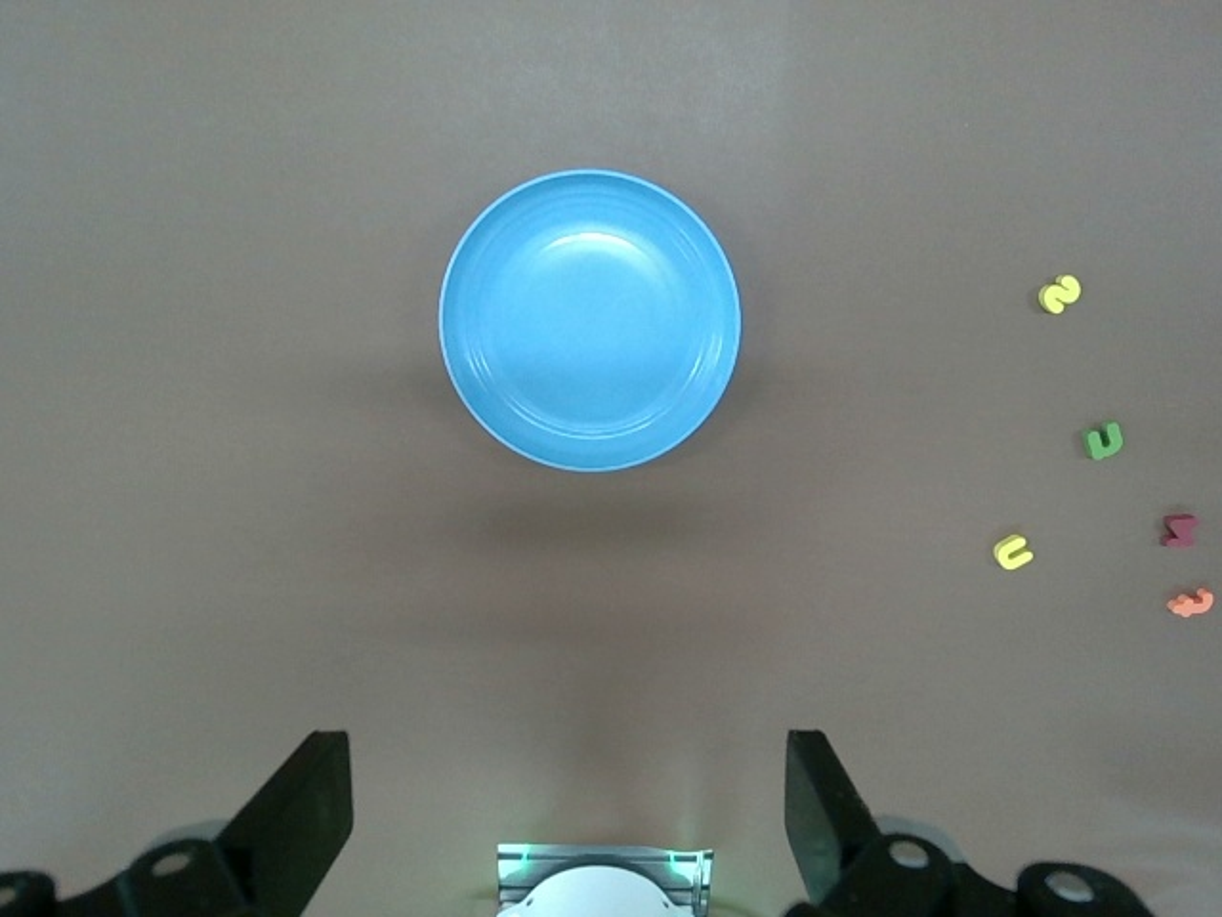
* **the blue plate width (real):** 197 millimetres
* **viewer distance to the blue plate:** 502 millimetres
